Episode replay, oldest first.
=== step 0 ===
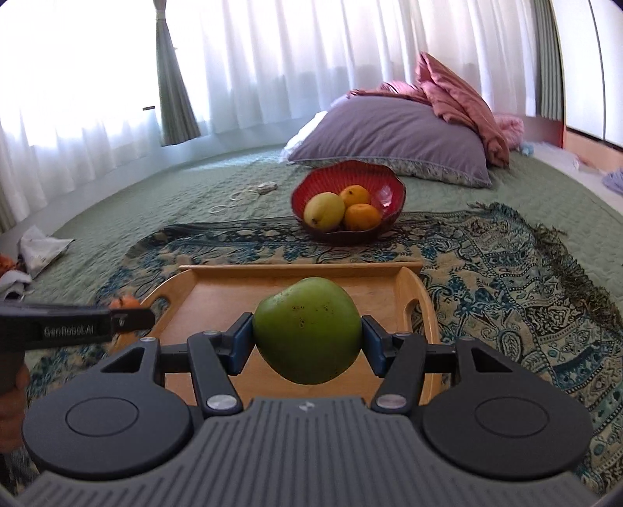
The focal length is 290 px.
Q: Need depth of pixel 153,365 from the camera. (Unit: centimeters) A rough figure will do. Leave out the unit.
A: 7
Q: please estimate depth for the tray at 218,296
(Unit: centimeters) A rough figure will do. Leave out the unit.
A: 40
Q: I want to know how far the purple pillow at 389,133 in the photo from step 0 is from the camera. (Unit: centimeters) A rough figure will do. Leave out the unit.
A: 81
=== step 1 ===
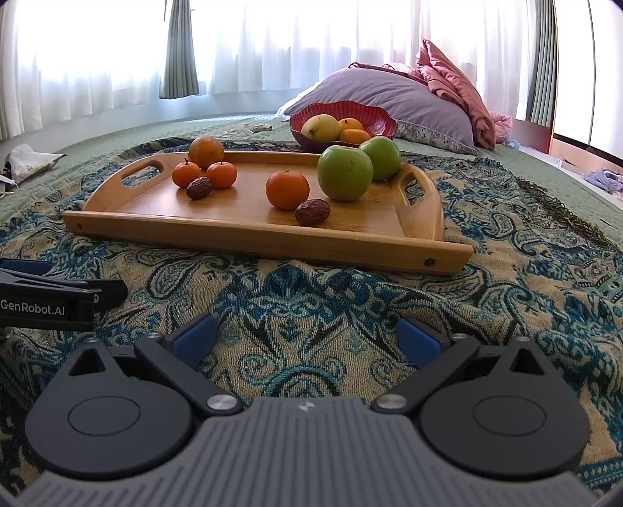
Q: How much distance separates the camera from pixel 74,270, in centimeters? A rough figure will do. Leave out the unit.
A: 18
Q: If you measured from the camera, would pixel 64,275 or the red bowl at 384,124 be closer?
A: pixel 64,275
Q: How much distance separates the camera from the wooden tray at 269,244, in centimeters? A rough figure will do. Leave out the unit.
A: 20
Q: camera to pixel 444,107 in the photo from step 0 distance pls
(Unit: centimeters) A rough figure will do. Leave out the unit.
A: 79
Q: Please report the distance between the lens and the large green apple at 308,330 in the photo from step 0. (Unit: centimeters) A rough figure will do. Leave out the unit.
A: 11
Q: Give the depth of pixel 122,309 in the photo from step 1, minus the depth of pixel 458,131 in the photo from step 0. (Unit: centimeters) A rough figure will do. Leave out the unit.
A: -59
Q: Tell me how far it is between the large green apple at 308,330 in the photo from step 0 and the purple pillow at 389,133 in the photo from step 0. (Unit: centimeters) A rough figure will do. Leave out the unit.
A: 84
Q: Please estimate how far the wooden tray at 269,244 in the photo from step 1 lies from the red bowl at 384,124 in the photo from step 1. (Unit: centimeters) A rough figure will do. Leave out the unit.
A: 48
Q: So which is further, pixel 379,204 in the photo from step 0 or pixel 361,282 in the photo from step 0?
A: pixel 379,204 in the photo from step 0
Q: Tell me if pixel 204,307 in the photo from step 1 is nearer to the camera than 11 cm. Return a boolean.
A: False
